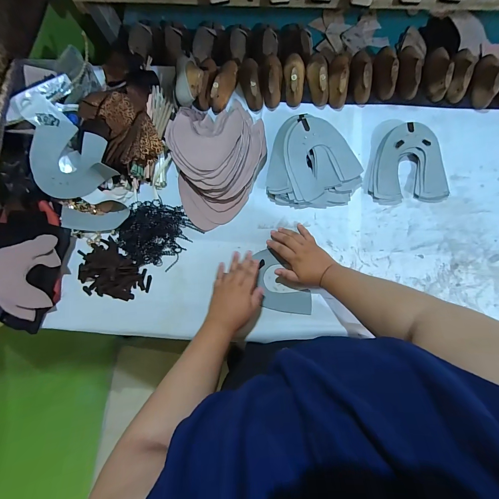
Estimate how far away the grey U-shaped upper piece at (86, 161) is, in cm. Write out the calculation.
Edges: (31, 172), (117, 172)
Physical size ≈ 20.4 cm
Apparent size = 117 − 31 = 86 px
Focal length ≈ 270 px
Distance = focal length × physical size ÷ apparent size = 270 × 20.4 ÷ 86 = 64.0 cm
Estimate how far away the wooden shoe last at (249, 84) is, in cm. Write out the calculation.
Edges: (246, 58), (253, 111)
Physical size ≈ 13.3 cm
Apparent size = √((253 − 246)² + (111 − 58)²) = 53 px
Distance = focal length × physical size ÷ apparent size = 270 × 13.3 ÷ 53 = 67.8 cm
